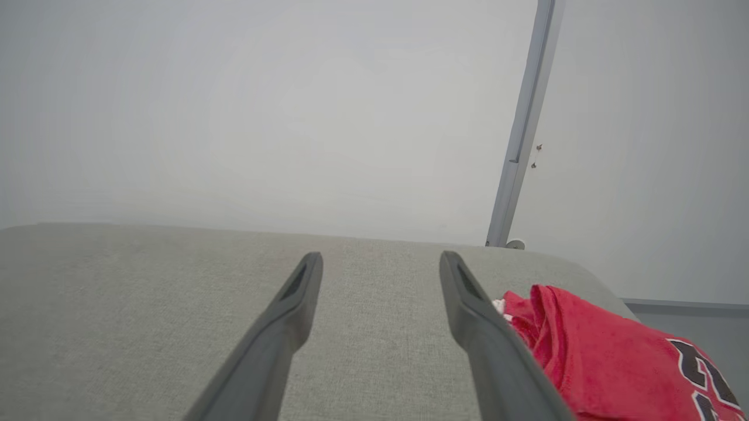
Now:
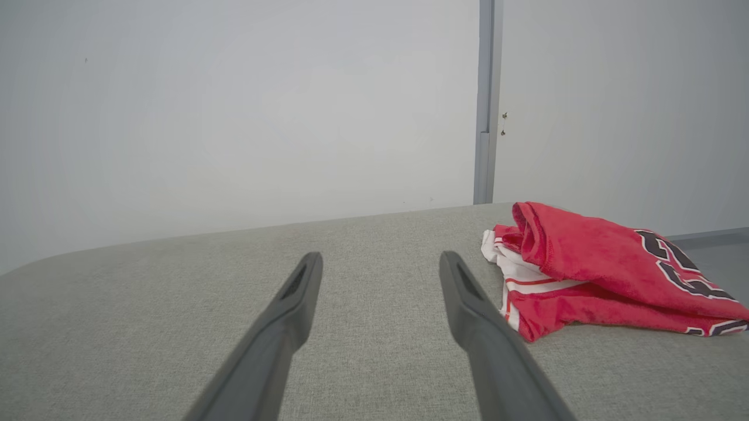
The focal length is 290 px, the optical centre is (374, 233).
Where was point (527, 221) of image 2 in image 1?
[547, 316]
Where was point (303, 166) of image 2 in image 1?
[310, 171]
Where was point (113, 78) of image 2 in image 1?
[121, 49]
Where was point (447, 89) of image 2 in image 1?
[479, 112]
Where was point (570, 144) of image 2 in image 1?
[606, 189]
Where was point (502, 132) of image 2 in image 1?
[533, 165]
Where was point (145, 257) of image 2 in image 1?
[119, 255]
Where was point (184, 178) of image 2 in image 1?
[183, 164]
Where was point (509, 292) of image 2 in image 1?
hidden
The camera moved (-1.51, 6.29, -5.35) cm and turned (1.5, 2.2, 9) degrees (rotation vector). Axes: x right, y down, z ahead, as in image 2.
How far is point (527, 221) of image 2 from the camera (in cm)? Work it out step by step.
Match in image 1: (547, 316)
Lens distortion: small
Without the rotation = (547, 316) rotated by (-1.5, -2.2, -9) degrees = (544, 295)
Shift in y = 295 − 221 = 74 px
Pixels from centre = 295 − 233 = 62 px
Depth = (focal length × move down − pixels from centre × move ahead) ÷ shift = (290 × 6.29 − 62 × (-5.35)) ÷ 74 = (1824.1 − (-331.7)) ÷ 74 = 2155.8 ÷ 74 = 29.1 cm
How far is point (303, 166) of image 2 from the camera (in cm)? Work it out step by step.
Match in image 1: (310, 171)
Lens distortion: small
Without the rotation = (310, 171) rotated by (-1.5, -2.2, -9) degrees = (290, 190)
Shift in y = 190 − 166 = 24 px
Pixels from centre = 190 − 233 = -43 px
Depth = (focal length × move down − pixels from centre × move ahead) ÷ shift = (290 × 6.29 − (-43) × (-5.35)) ÷ 24 = (1824.1 − 230.05) ÷ 24 = 1594.05 ÷ 24 = 66.4 cm
